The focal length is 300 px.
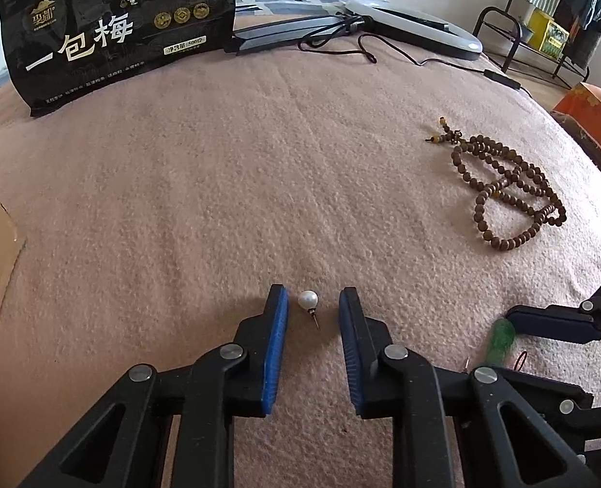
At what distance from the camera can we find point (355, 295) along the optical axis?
0.11 meters

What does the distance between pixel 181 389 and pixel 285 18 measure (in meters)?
0.43

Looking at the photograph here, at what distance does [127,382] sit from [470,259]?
6.50 inches

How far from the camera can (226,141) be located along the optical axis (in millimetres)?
177

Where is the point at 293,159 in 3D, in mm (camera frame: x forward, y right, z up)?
(173, -4, 50)

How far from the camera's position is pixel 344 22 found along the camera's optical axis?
0.29 m

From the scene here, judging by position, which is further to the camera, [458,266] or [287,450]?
[458,266]

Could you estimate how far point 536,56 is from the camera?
1500 millimetres

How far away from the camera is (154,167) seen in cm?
16.0

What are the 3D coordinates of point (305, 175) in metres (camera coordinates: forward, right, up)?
(0.167, 0.003, 0.039)

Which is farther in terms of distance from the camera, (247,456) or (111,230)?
(111,230)

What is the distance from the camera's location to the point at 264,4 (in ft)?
1.36

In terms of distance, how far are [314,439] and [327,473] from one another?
0.02 m

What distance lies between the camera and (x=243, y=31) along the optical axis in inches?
9.03

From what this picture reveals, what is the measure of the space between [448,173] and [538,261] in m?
0.09

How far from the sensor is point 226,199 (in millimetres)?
152

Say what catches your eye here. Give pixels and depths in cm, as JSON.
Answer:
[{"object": "pearl earring", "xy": [307, 300], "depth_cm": 12.3}]

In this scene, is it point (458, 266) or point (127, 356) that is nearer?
point (127, 356)
